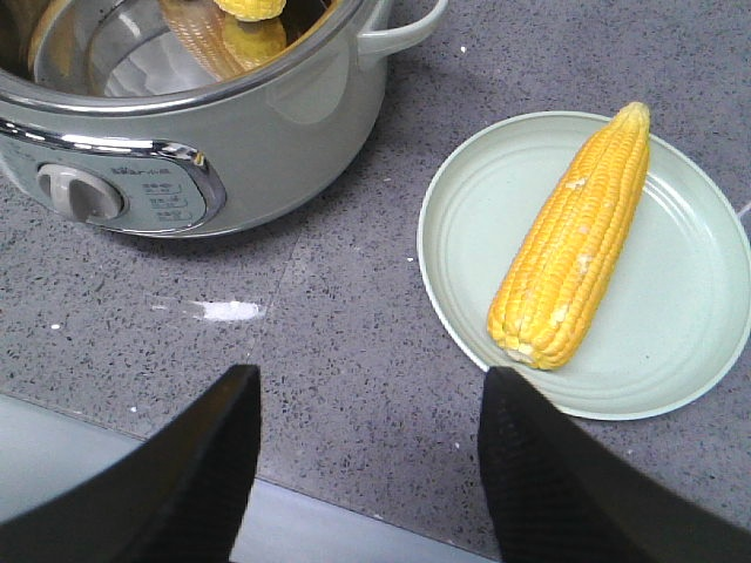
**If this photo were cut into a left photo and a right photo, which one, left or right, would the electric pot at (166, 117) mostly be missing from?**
Right.

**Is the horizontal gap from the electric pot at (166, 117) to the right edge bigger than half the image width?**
Yes.

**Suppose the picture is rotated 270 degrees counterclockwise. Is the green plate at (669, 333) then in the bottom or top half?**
Bottom.

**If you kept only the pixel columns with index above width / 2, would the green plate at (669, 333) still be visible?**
Yes.

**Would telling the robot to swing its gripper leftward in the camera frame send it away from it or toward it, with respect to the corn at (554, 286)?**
Away from it.

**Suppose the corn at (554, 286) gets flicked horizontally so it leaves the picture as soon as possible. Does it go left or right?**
Right.

